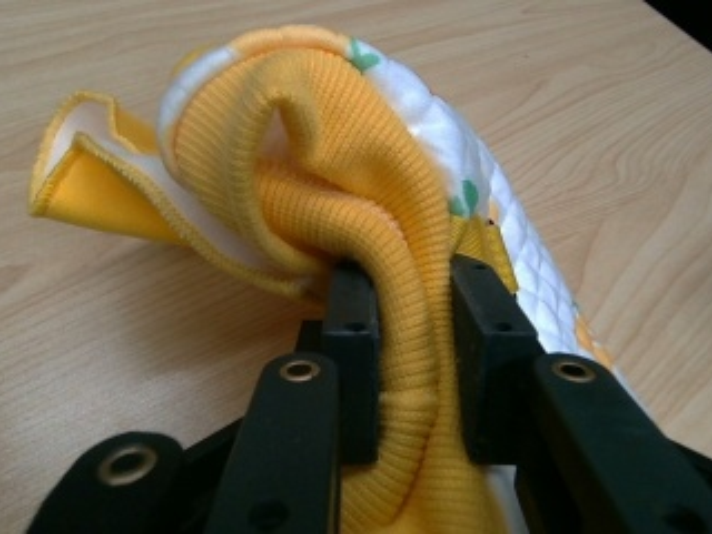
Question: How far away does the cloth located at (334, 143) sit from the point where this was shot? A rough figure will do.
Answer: Close to 91 mm.

